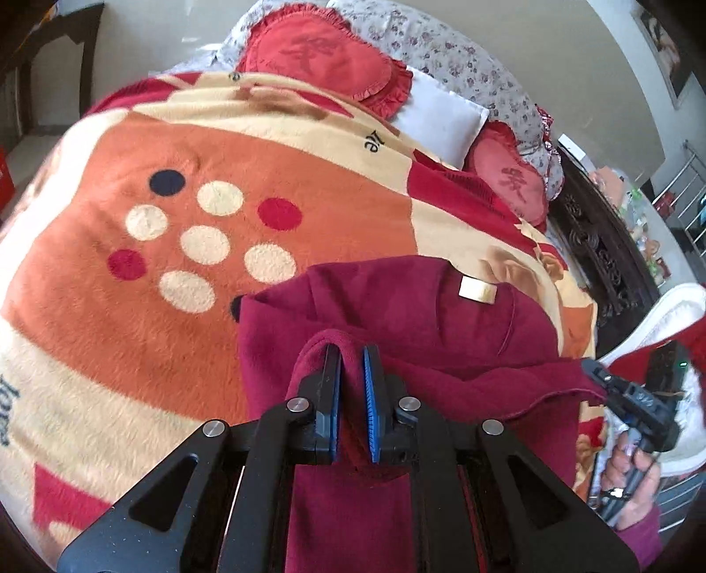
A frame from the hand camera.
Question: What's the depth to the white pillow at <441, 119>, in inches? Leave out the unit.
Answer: 22.9

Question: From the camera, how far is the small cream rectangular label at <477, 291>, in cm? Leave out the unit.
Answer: 23.6

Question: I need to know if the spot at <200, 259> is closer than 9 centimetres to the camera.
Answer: no

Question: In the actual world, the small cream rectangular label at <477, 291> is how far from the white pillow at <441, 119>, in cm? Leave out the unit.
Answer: 57.5

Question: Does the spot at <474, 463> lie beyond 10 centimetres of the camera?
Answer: no

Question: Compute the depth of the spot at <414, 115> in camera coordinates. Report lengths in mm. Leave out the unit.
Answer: 558

